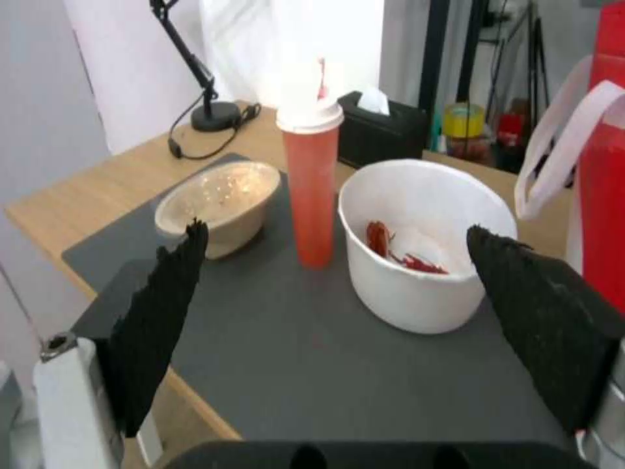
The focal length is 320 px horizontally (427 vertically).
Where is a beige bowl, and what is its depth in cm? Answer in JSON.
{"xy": [217, 202], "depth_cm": 57.8}
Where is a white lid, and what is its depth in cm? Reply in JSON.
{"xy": [308, 118], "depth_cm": 40.3}
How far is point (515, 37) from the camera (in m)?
2.34
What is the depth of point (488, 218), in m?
0.46
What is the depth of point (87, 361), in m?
0.07
